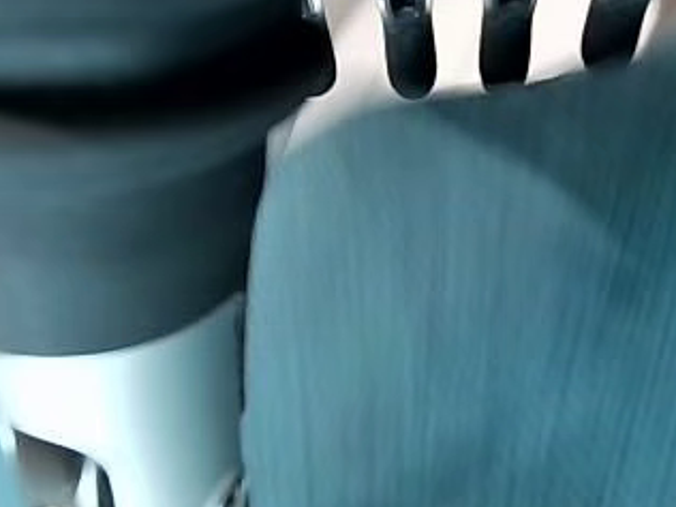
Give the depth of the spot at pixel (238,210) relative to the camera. 7 cm
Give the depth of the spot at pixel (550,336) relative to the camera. 8 cm
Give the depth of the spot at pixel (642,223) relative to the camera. 8 cm
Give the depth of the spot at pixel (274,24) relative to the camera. 6 cm
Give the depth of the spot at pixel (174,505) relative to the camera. 8 cm
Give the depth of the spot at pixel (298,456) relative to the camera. 9 cm
